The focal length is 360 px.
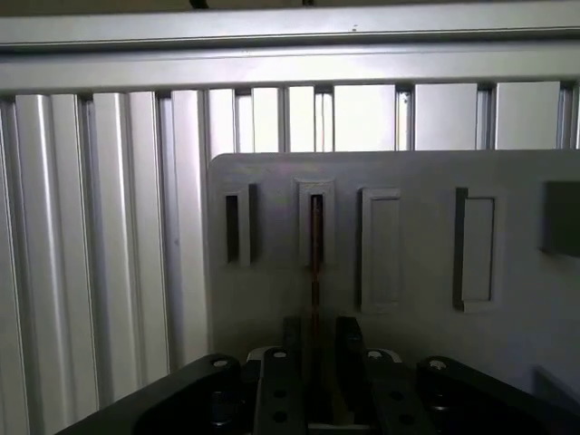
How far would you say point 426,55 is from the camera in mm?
171

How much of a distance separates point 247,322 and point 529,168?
15.4 centimetres

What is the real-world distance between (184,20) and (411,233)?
15.0cm

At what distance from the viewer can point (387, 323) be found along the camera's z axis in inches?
6.90

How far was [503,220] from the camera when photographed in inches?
6.40

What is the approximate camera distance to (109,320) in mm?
189

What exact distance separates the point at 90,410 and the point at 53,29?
199 millimetres

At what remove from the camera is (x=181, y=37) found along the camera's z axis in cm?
17.3

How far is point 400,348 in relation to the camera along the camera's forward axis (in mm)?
176

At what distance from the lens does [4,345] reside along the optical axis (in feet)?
0.628

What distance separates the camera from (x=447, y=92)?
6.77 inches

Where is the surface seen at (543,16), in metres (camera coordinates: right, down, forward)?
(0.119, -0.096, 0.167)

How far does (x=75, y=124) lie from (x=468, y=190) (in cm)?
19.4

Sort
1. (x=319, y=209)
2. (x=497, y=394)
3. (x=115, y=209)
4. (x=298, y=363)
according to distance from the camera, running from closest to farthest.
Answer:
1. (x=497, y=394)
2. (x=298, y=363)
3. (x=319, y=209)
4. (x=115, y=209)

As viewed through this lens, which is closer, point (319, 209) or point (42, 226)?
point (319, 209)

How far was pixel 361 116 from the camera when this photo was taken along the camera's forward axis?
174 mm

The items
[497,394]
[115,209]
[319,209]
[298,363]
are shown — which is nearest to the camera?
[497,394]

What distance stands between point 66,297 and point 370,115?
0.601 feet

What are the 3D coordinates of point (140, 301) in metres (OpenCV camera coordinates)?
(-0.079, 0.042, 0.187)

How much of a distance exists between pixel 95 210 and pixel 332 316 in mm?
132

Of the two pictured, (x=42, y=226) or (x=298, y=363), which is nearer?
(x=298, y=363)

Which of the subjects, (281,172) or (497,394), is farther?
(281,172)

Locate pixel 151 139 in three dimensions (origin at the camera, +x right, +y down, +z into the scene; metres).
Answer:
(-0.070, -0.041, 0.179)
